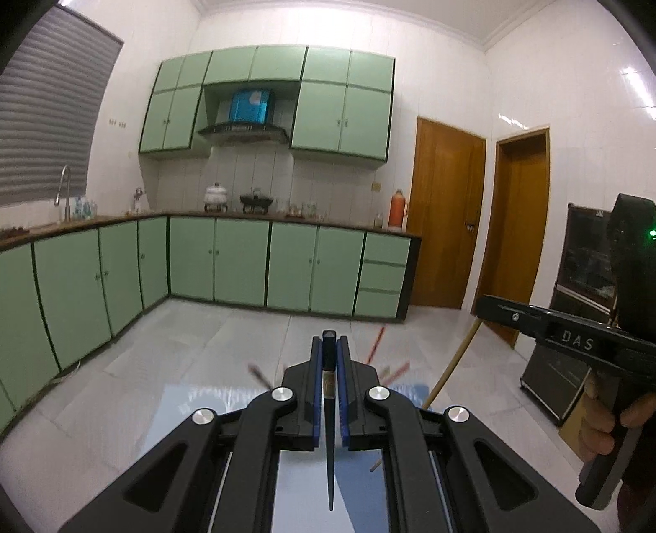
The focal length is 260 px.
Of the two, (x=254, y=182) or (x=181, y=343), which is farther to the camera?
(x=254, y=182)

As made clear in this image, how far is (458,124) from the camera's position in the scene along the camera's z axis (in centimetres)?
225.1

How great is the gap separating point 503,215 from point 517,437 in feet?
7.596

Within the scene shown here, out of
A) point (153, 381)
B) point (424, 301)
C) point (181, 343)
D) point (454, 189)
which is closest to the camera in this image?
point (153, 381)

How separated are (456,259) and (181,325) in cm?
273.5

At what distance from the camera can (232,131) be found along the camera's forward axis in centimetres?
182.7

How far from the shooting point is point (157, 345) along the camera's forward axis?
1.324 meters

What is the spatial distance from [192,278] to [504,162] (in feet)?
11.113

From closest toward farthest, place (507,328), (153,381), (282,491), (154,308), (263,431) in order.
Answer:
1. (263,431)
2. (282,491)
3. (153,381)
4. (154,308)
5. (507,328)

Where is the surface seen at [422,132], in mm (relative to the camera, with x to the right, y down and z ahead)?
(970, -1399, 2278)

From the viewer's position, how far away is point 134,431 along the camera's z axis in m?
0.671

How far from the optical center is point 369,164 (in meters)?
2.161

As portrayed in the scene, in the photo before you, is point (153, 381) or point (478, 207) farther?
point (478, 207)

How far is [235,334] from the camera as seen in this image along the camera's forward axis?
1.668m

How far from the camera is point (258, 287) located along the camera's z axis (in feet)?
6.722

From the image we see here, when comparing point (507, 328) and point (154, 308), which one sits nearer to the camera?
point (154, 308)

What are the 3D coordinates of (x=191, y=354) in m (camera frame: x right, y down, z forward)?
(-0.836, 0.524, 1.339)

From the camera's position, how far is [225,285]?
2037 millimetres

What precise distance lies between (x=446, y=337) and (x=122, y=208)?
3140 millimetres

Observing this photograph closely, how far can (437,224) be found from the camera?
251.7cm

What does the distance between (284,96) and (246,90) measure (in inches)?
15.11

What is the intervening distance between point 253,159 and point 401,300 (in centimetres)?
191.3

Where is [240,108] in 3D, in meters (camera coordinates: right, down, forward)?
(-0.790, -1.442, 1.917)
